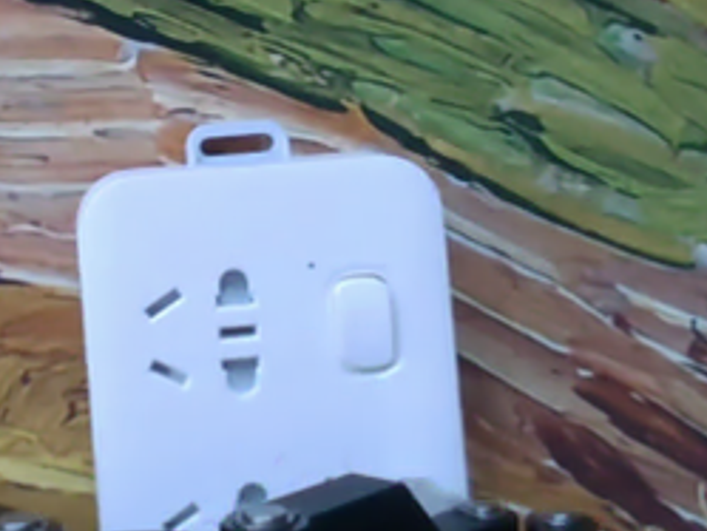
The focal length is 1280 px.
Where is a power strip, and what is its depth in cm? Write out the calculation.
Position in the image: (273, 362)
Edge pixels: (86, 341), (451, 307)
Size in the image = sqrt((451 - 86)^2 + (341 - 307)^2) = 367 px
Physical size ≈ 7.2 cm
Distance from the camera = focal length * physical size / size in the image = 1280 * 7.2 / 367 = 25.1 cm
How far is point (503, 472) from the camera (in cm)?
28.1
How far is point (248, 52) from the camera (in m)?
0.28
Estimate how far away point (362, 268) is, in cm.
25.0
